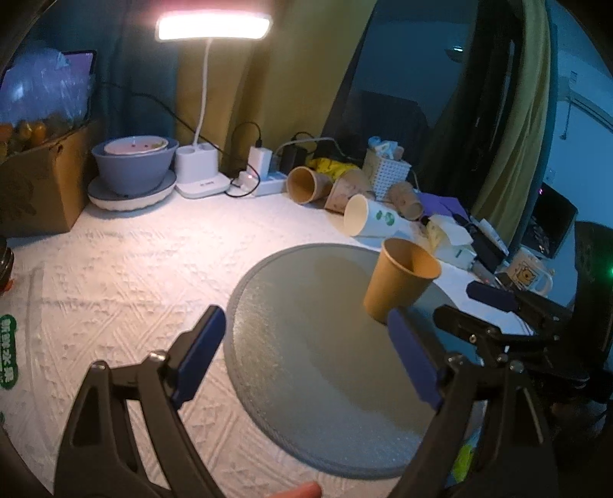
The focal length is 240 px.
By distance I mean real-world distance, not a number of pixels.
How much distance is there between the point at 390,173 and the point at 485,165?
77.3 centimetres

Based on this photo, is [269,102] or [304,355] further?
[269,102]

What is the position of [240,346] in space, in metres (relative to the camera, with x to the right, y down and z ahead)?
(-0.056, 0.086, 0.186)

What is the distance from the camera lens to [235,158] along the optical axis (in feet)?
1.522

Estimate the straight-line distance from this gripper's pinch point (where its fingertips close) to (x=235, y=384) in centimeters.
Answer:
9.4

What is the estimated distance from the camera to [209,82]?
32.1cm

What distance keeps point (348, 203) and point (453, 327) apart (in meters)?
0.315

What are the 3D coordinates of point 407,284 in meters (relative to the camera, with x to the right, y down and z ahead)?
(0.097, 0.034, 0.206)

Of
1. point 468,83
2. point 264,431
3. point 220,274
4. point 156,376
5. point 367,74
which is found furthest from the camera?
point 468,83

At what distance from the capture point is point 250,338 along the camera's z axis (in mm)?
196

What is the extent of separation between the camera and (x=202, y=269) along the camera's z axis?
252mm

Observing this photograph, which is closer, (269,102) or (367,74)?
(269,102)

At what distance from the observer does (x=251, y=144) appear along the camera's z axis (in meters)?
0.451

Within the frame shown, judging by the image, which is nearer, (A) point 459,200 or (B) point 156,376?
(B) point 156,376

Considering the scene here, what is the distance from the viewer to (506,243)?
88.4 centimetres

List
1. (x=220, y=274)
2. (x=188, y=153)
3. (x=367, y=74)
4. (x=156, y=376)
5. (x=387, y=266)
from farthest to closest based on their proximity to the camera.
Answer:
(x=367, y=74) > (x=188, y=153) > (x=220, y=274) > (x=387, y=266) > (x=156, y=376)

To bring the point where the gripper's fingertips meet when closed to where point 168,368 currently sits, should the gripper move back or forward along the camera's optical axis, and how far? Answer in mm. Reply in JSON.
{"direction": "back", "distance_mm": 62}

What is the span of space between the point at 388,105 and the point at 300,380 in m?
0.788

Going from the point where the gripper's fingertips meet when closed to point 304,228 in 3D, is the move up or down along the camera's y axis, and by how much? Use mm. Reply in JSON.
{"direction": "up", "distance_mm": 67}

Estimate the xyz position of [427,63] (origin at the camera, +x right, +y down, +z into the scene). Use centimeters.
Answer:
(46.7, -70.4, 59.2)

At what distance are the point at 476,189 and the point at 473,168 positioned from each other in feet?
0.360

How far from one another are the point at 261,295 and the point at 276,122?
1.260 feet

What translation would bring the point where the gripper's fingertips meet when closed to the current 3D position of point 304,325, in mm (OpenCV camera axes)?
(0, 42, 93)

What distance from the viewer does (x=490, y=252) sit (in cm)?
45.5

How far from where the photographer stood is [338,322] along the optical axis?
0.237 metres

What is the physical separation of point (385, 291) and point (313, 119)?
43.5cm

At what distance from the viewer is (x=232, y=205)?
15.53 inches
